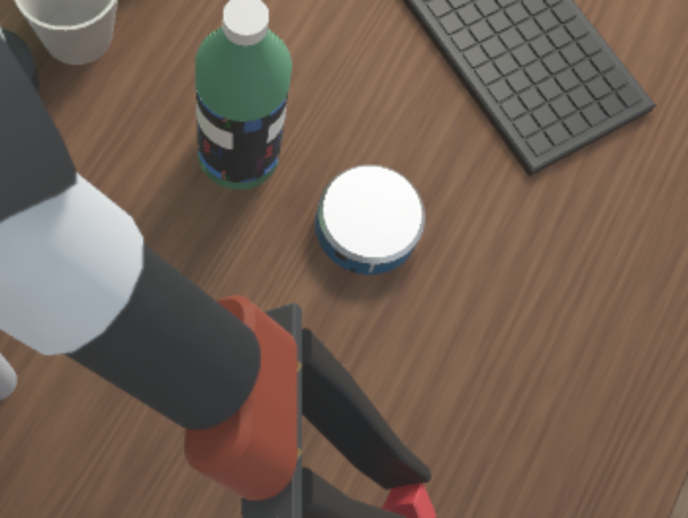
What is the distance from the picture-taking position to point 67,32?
77.5 cm

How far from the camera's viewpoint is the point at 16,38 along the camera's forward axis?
0.807 metres

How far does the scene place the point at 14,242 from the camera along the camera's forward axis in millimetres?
243

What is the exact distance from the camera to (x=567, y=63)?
88.5 cm

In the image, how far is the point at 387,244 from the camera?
2.576 ft

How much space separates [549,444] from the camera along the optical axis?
784 millimetres

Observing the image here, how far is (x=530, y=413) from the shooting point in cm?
79.1

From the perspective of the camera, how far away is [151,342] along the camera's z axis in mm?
289
